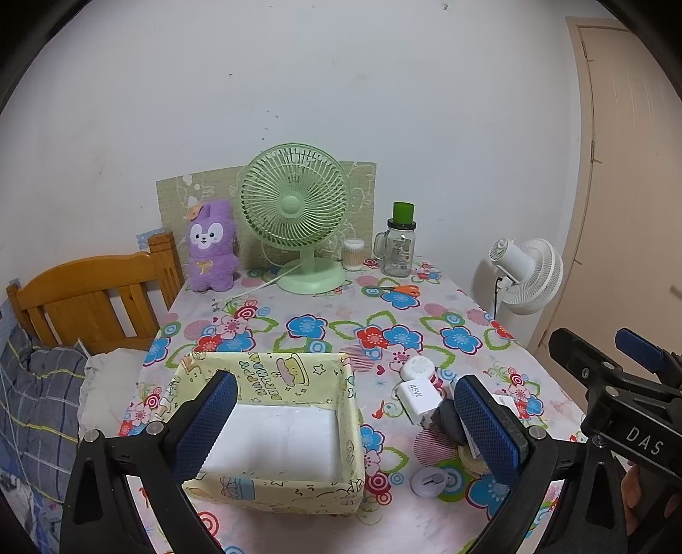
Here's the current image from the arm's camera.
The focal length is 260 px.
Let me know the depth of the point at x=228, y=332. Give it in millimetres. Leave out the unit. 463
Note to self: check how much farther the point at x=558, y=366 is from the camera than the point at x=459, y=102. Give it in millimetres. Leave out the unit. 467
Work out how far the point at x=137, y=327 is from the camera's viewpoint. Give it in millimetres. Leave out the unit. 653
how far away is the point at x=390, y=93 from the point at x=459, y=102
Give it in millimetres. Leave out the unit. 237
Give the depth of the point at x=332, y=91 relative to the camera. Give it in millimetres. Leave out the unit. 517
